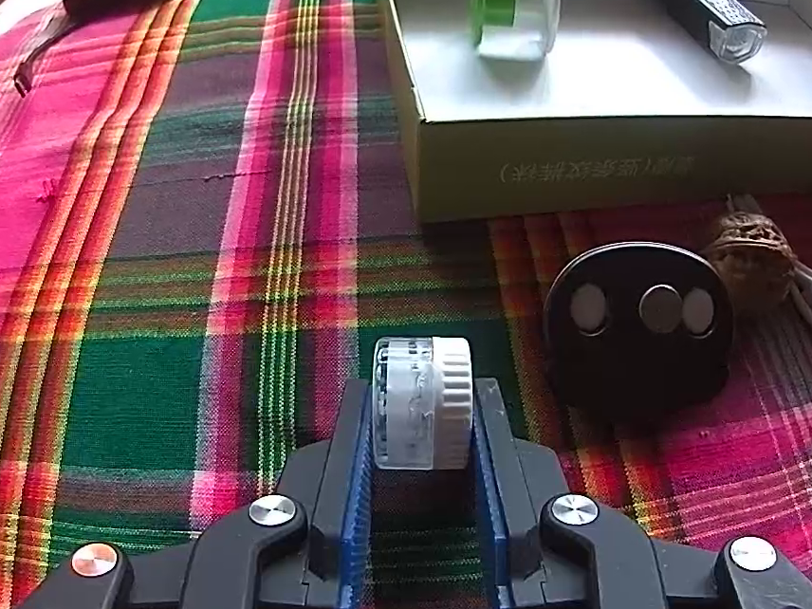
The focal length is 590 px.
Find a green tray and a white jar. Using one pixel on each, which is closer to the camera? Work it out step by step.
Green tray: at (685, 165), depth ≈ 15.4 cm
White jar: at (422, 404), depth ≈ 10.5 cm
Depths: 10.5 < 15.4
Answer: white jar
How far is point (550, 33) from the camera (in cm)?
20.3
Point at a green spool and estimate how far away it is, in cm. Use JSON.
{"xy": [503, 10], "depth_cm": 20.7}
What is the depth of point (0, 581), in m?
0.10
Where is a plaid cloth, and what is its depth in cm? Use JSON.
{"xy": [57, 193], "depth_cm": 17.3}
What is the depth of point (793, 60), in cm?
23.2
